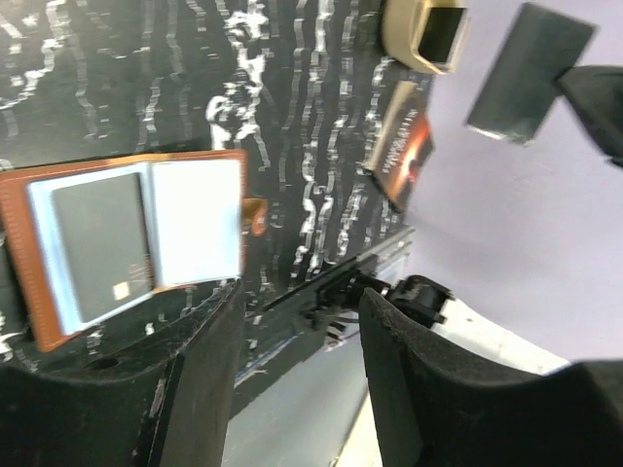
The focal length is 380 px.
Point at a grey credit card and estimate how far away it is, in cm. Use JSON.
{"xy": [546, 41], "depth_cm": 25.5}
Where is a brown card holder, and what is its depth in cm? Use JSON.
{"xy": [18, 218], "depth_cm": 19.1}
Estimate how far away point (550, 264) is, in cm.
69.5
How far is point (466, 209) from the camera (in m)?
0.755
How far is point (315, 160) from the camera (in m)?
0.427
